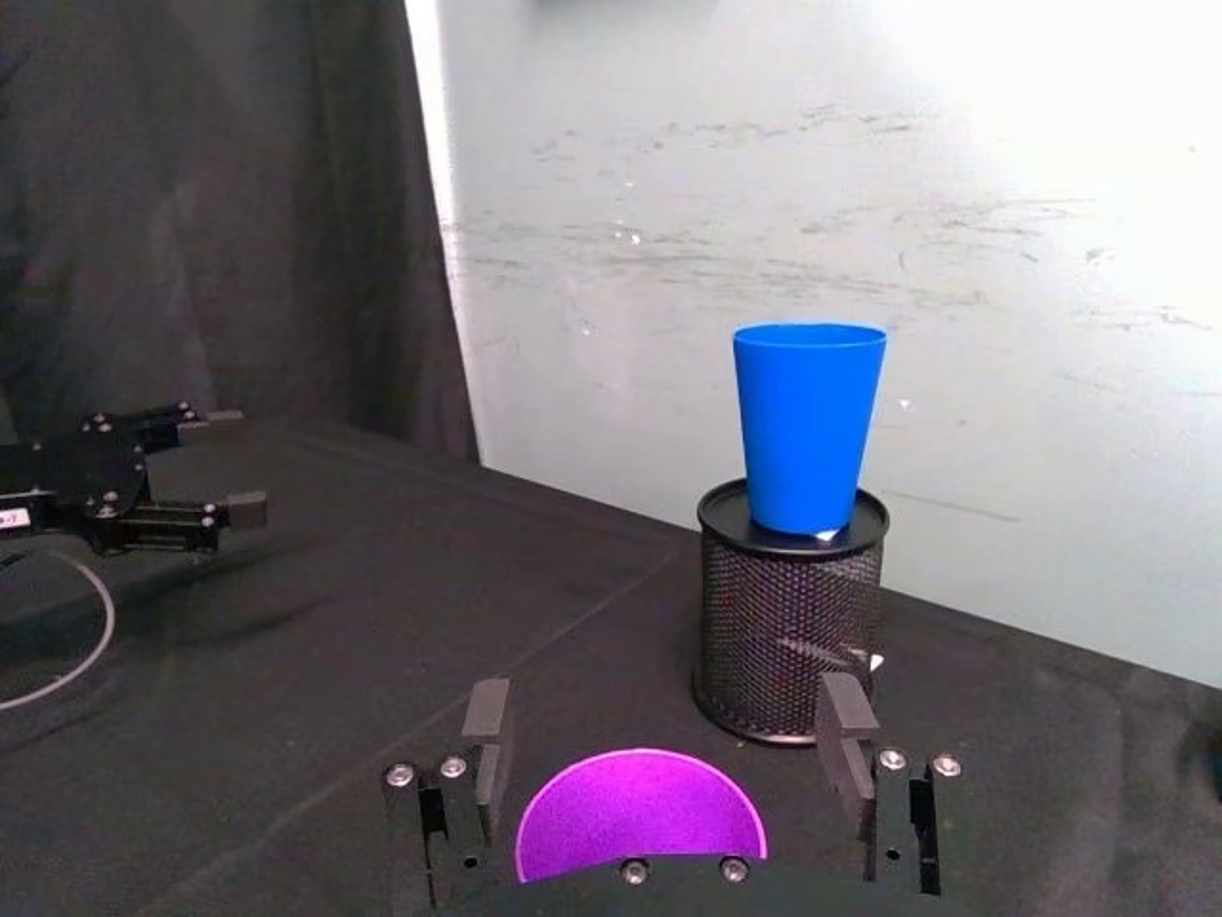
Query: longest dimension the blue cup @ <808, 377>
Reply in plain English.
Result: In real life, the blue cup @ <808, 377> is about 3.7 inches long.
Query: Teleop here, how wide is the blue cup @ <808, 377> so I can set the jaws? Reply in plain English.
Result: The real-world width of the blue cup @ <808, 377> is close to 2.0 inches.
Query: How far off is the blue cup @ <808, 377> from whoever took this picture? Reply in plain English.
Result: The range from the camera to the blue cup @ <808, 377> is 11.4 inches.
